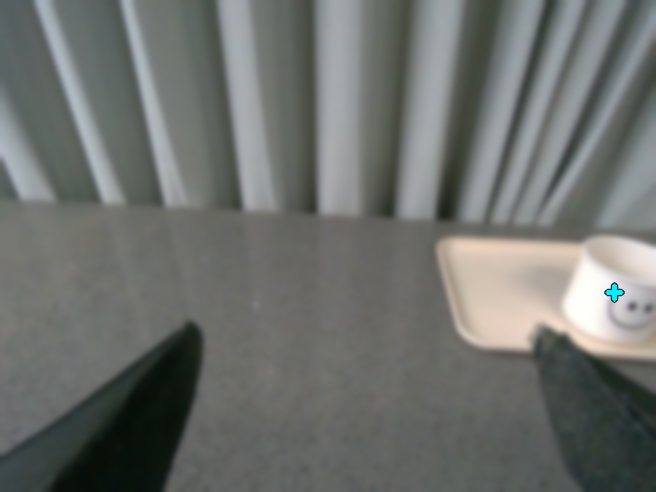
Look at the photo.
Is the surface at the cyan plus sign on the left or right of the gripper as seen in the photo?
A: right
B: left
A
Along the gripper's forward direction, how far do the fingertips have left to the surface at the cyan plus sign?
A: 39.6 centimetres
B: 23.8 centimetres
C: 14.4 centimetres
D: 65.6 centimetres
B
